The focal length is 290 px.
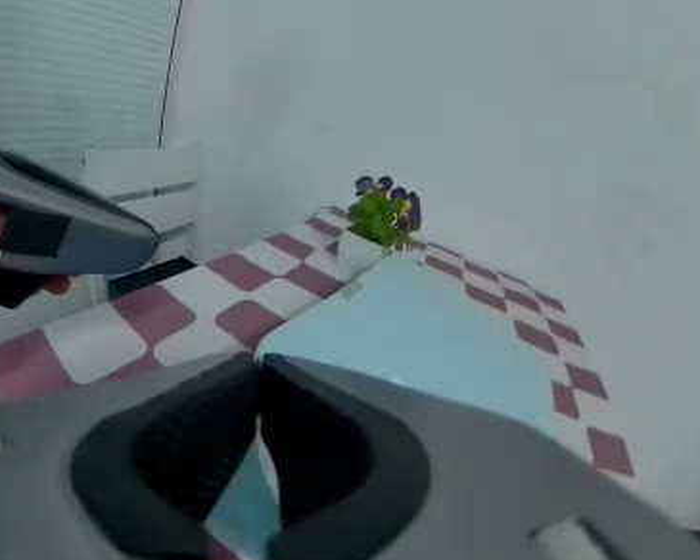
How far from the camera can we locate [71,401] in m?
0.055

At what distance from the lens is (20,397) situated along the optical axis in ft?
0.397

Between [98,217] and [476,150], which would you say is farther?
[476,150]

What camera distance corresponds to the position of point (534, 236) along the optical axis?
67.0 cm

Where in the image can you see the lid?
[432, 334]

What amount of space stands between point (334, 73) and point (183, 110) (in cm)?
41.8

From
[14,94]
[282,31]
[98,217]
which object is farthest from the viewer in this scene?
[282,31]

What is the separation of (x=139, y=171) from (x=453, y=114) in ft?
2.499

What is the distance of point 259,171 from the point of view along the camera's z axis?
2.708 ft

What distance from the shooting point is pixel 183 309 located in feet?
0.890

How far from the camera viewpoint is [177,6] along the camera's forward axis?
39.2 cm

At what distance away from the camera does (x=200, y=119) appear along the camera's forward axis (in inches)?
24.44

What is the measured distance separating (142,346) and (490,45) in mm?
839

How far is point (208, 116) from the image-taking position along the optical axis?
2.094 ft

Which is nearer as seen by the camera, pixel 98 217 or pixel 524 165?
pixel 98 217

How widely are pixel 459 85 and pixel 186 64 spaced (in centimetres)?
66.5

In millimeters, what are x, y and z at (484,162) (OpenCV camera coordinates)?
(323, -256, 642)

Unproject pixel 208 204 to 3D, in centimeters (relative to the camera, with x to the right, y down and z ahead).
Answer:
(-44.8, -23.5, 82.5)
